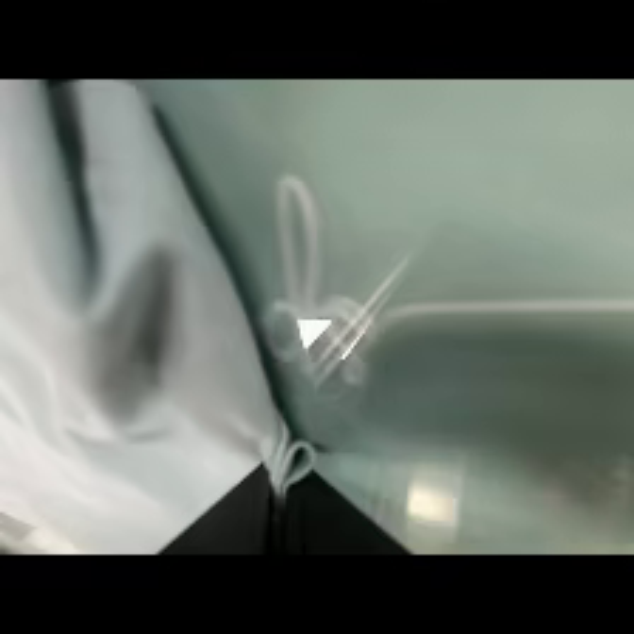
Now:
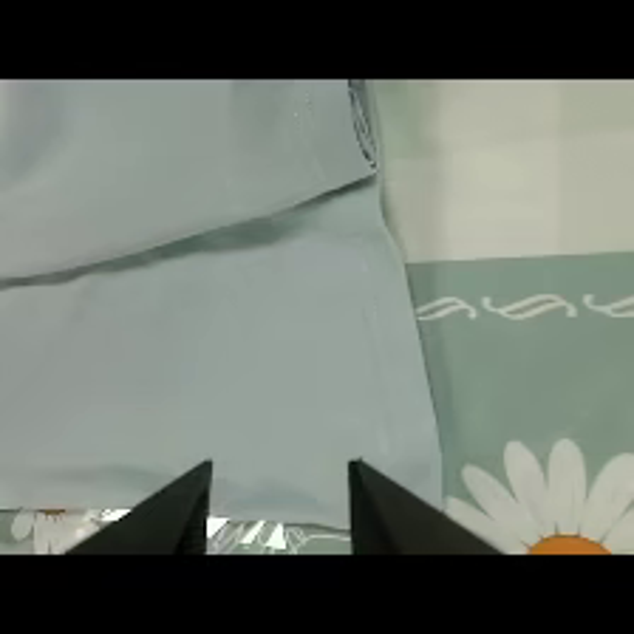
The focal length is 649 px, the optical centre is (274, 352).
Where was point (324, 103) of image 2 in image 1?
out of view
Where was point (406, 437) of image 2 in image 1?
out of view
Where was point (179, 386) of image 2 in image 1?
out of view
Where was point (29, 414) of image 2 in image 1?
out of view
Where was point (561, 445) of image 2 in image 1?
out of view
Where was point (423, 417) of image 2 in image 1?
out of view
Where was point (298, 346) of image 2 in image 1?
out of view
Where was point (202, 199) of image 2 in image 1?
out of view
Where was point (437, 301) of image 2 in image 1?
out of view
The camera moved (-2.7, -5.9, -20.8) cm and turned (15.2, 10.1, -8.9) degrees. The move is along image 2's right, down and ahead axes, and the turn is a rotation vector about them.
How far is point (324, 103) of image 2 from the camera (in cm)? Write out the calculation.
Same point in image 1: out of view, so can't triangulate
Depth by eye ≈ 25.7 cm
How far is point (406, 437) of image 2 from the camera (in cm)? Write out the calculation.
Same point in image 1: out of view, so can't triangulate
Depth by eye ≈ 29.0 cm
